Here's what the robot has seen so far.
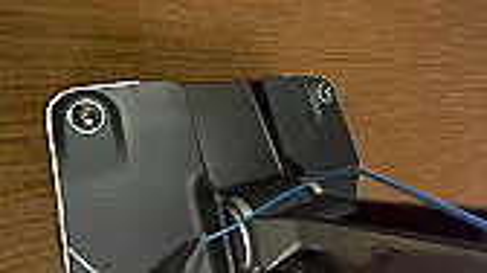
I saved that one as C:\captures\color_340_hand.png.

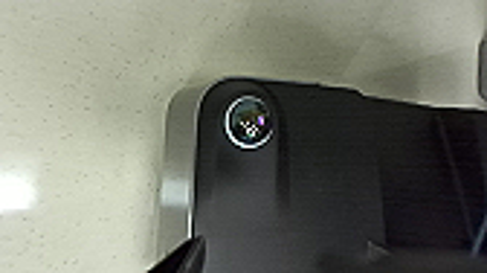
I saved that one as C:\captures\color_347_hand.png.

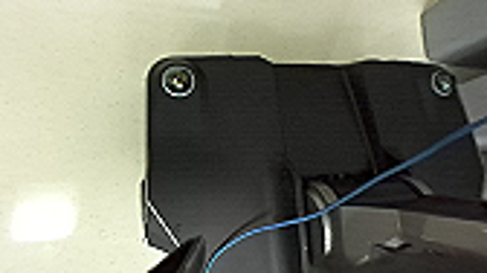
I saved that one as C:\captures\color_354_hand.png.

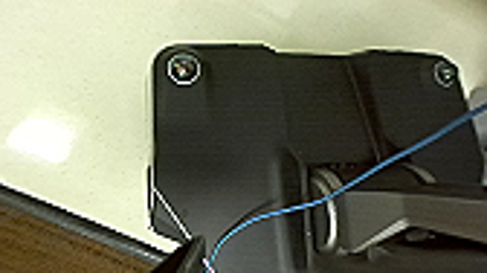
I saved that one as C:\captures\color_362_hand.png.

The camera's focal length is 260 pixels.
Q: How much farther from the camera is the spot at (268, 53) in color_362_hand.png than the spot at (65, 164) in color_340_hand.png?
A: 87 mm
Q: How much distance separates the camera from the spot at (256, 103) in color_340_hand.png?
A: 645 mm
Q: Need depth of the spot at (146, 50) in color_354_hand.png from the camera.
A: 738 mm
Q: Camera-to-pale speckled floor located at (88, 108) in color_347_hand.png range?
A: 492 mm
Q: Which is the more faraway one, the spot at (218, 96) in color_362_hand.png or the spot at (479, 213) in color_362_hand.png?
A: the spot at (218, 96) in color_362_hand.png
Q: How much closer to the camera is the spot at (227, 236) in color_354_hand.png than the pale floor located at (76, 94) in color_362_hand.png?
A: 279 mm
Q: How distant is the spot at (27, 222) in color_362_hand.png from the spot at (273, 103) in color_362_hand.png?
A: 622 mm
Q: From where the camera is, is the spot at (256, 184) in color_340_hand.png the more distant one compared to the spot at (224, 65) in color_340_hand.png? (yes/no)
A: no
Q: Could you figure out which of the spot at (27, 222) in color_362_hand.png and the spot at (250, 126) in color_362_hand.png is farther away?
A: the spot at (27, 222) in color_362_hand.png
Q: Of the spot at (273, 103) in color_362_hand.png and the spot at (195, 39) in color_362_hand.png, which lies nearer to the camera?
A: the spot at (273, 103) in color_362_hand.png
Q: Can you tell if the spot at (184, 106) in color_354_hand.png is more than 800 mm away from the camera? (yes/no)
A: no
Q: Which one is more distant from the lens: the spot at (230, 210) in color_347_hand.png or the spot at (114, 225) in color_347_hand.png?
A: the spot at (114, 225) in color_347_hand.png
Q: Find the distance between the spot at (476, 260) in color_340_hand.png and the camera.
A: 169 mm
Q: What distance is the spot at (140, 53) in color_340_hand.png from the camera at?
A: 663 mm
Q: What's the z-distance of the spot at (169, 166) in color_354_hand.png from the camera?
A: 417 mm
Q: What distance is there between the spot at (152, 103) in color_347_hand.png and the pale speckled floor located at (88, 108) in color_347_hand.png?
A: 114 mm
